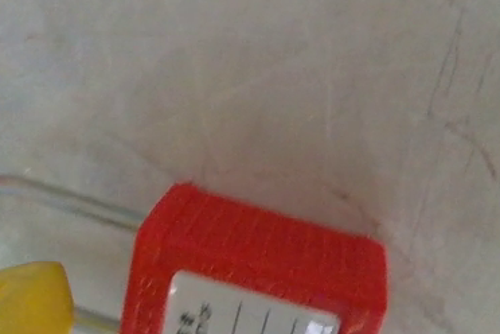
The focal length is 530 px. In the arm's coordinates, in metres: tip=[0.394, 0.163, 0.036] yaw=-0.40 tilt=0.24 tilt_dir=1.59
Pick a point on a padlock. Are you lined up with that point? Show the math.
Padlock: pixel (252, 305)
Spot straight below the gripper: (302, 289)
Error right in the picture ≈ -0.009 m
Error up in the picture ≈ -0.004 m
Picture right, in the arm's axes = (cos(yaw), sin(yaw)) = (cos(-0.40), sin(-0.40)) = (0.921, -0.389)
Picture up, in the arm's axes = (-sin(yaw), cos(yaw)) = (0.389, 0.921)
Move = error right × picture right + error up × picture up = -0.009 × (0.921, -0.389) + (-0.004) × (0.389, 0.921) = (-0.010, 0.000) m
Target = tip + move = (0.394, 0.163) + (-0.010, 0.000) = (0.384, 0.163) m
Distance to move = √((-0.010)² + 0.000²) = 0.010 m
Lined up (within 0.02 m)? 0.010 < 0.02, so yes
